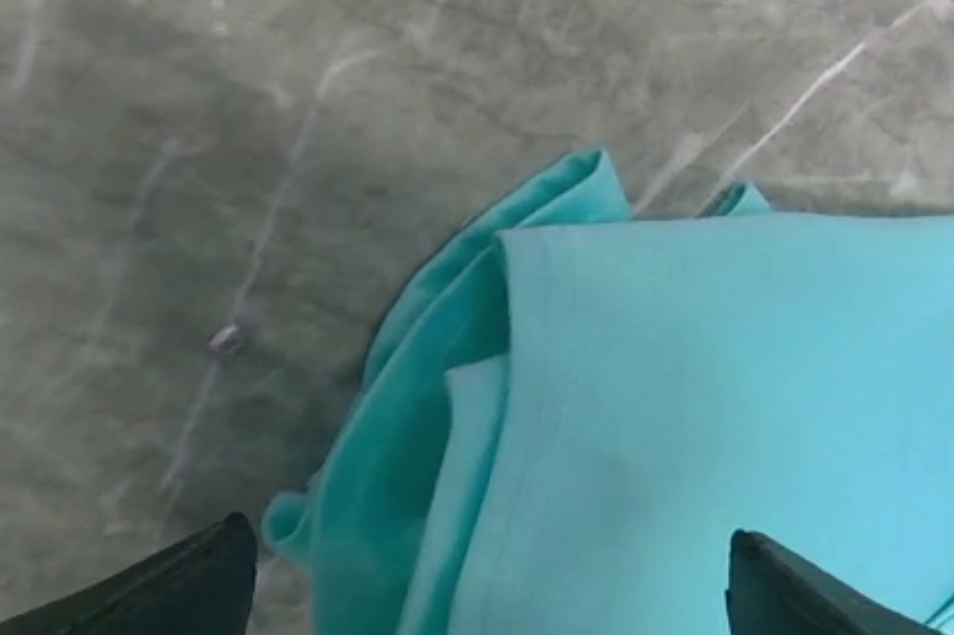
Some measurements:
Is the cloth at (x=952, y=401) leftwards compared to the claw?
A. No
B. Yes
A
Question for the scene: gripper goes 70 millimetres ahead in its facing direction — is the cloth at (x=952, y=401) still beyond it?
A. No
B. Yes
B
